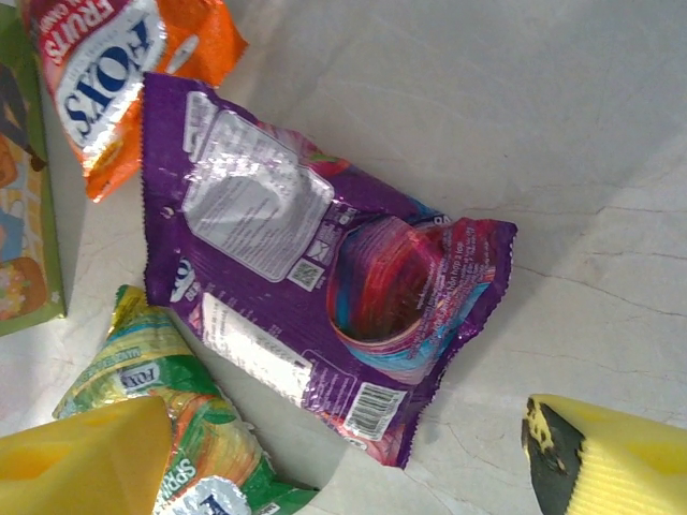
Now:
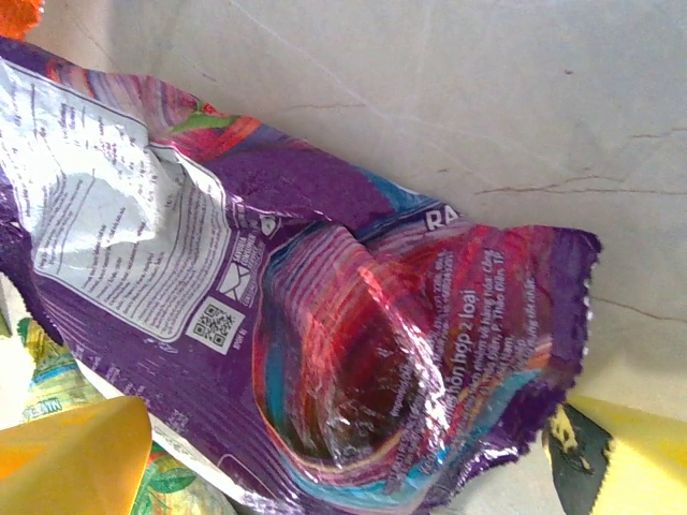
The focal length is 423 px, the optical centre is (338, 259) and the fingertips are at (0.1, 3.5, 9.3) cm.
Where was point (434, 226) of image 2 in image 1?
[438, 224]
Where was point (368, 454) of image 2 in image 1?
[401, 332]
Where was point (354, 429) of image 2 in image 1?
[394, 319]
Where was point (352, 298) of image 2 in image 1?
[401, 248]
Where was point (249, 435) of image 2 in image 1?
[323, 337]
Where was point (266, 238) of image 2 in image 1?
[343, 226]
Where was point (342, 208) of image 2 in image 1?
[395, 208]
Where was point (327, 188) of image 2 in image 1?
[388, 198]
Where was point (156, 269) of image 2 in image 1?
[268, 240]
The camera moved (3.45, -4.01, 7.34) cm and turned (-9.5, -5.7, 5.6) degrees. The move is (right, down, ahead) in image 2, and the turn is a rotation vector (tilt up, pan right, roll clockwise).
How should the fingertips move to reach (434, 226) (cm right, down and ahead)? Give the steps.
In image 1: (438, 224)
Lens distortion: small
Without the rotation = (438, 224) rotated by (9.5, 5.7, -5.6) degrees = (480, 137)
Disparity in y = 137 − 226 = -89 px
Pixels from centre = 137 − 259 = -122 px
Depth = (focal length × move down − pixels from centre × move ahead) ÷ disparity = (423 × (-4.01) − (-122) × 7.34) ÷ (-89) = (-1696.23 − (-895.48)) ÷ (-89) = -800.75 ÷ (-89) = 9.0 cm
Right of the camera = (x − centre x) × depth ÷ focal length = (434 − 338) × 9.0 ÷ 423 = 2.0 cm
Down from the camera = (y − centre y) × depth ÷ focal length = (226 − 259) × 9.0 ÷ 423 = -0.7 cm
Offset = (right, down, depth) − fingertips = (2.0, -0.7, 9.0) − (0.1, 3.5, 9.3) = (1.9, -4.2, -0.3) cm
Between the fingers? no
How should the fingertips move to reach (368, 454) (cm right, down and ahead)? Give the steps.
In image 1: (401, 332)
Lens distortion: small
Without the rotation = (401, 332) rotated by (9.5, 5.7, -5.6) degrees = (447, 253)
Disparity in y = 253 − 454 = -201 px
Pixels from centre = 253 − 259 = -6 px
Depth = (focal length × move down − pixels from centre × move ahead) ÷ disparity = (423 × (-4.01) − (-6) × 7.34) ÷ (-201) = (-1696.23 − (-44.04)) ÷ (-201) = -1652.19 ÷ (-201) = 8.2 cm
Right of the camera = (x − centre x) × depth ÷ focal length = (368 − 338) × 8.2 ÷ 423 = 0.6 cm
Down from the camera = (y − centre y) × depth ÷ focal length = (454 − 259) × 8.2 ÷ 423 = 3.8 cm
Offset = (right, down, depth) − fingertips = (0.6, 3.8, 8.2) − (0.1, 3.5, 9.3) = (0.5, 0.3, -1.1) cm
Between the fingers? yes
